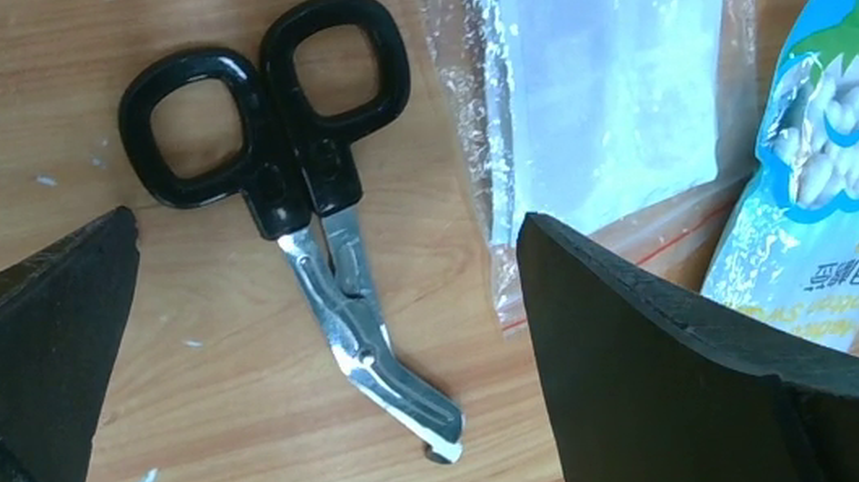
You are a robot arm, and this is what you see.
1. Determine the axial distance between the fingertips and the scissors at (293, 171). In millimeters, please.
12mm
